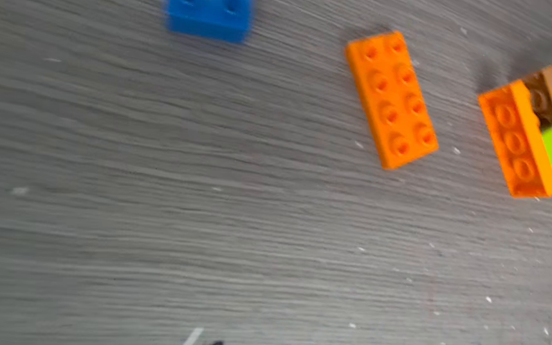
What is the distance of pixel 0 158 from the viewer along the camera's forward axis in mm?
194

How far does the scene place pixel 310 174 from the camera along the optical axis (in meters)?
0.22

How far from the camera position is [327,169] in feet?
0.72

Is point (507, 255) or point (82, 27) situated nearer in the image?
point (82, 27)

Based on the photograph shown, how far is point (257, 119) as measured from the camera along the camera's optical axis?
21.4 centimetres

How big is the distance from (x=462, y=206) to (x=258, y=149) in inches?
4.65

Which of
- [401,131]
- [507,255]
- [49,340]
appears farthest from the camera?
[507,255]

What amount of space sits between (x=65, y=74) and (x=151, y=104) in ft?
0.10

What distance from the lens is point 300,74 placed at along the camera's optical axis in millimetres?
220

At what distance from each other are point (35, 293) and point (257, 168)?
0.284ft

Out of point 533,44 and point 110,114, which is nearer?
point 110,114

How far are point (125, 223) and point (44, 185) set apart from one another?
0.03 meters

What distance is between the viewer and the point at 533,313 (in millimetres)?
239

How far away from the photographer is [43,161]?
0.645 ft

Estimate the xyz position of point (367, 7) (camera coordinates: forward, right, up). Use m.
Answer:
(0.230, 0.050, 0.085)

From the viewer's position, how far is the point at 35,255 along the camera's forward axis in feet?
0.64

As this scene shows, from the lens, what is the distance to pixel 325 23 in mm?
225

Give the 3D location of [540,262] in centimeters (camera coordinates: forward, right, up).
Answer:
(24.3, 16.5, -5.6)

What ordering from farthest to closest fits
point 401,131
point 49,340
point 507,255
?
point 507,255 > point 401,131 > point 49,340

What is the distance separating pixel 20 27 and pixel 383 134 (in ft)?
0.49

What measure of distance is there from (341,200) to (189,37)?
9.9 centimetres

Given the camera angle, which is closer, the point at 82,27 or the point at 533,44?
the point at 82,27

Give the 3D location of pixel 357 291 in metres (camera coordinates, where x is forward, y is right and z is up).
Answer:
(0.218, 0.041, -0.055)
